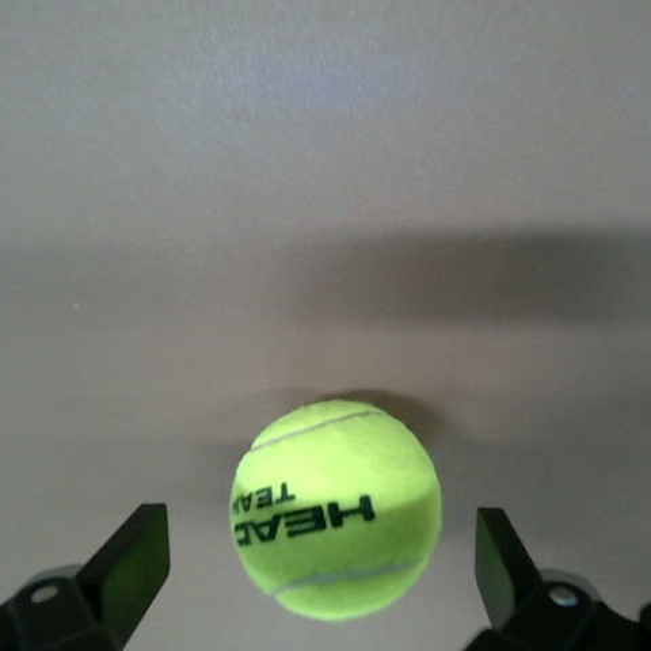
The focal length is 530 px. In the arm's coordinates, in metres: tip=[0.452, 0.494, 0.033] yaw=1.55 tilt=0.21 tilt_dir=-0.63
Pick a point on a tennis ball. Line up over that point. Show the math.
Tennis ball: at (338, 501)
Spot straight below the gripper: (326, 518)
Error right in the image ≈ 0.007 m
Error up in the image ≈ 0.018 m
Image right, in the arm's axes = (cos(yaw), sin(yaw)) = (cos(1.55), sin(1.55)) = (0.021, 1.000)
Image up, in the arm's axes = (-sin(yaw), cos(yaw)) = (-1.000, 0.021)
Move = error right · image right + error up · image up = 0.007 · (0.021, 1.000) + 0.018 · (-1.000, 0.021) = (-0.018, 0.007) m
Target = tip + move = (0.452, 0.494) + (-0.018, 0.007) = (0.434, 0.501) m
Length of the move = √((-0.018)² + 0.007²) = 0.019 m
Lined up before moving (within 0.02 m)? 0.019 < 0.02, so yes
